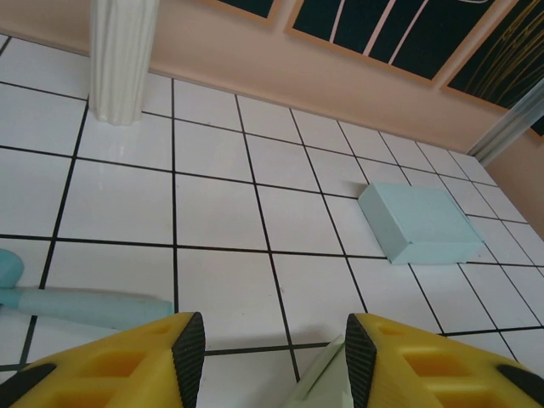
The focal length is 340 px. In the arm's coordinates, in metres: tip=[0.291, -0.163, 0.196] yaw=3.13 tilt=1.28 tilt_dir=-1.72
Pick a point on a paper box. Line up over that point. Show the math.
Paper box: at (331, 382)
Where the gripper would land: below the image
Gap right in the image: about 0.126 m
Gap up in the image: about 0.049 m
Image right, in the arm's axes = (cos(yaw), sin(yaw)) = (cos(3.13), sin(3.13)) = (-1.000, 0.012)
Image up, in the arm's axes = (-sin(yaw), cos(yaw)) = (-0.012, -1.000)
Move = gap right * image right + gap up * image up = 0.126 * (-1.000, 0.012) + 0.049 * (-0.012, -1.000) = (-0.127, -0.047) m
Target = tip + move = (0.291, -0.163) + (-0.127, -0.047) = (0.164, -0.210) m
Distance to move = sqrt((-0.127)^2 + (-0.047)^2) = 0.135 m
Lined up to begin with (within 0.02 m)? 0.135 >= 0.02, so no
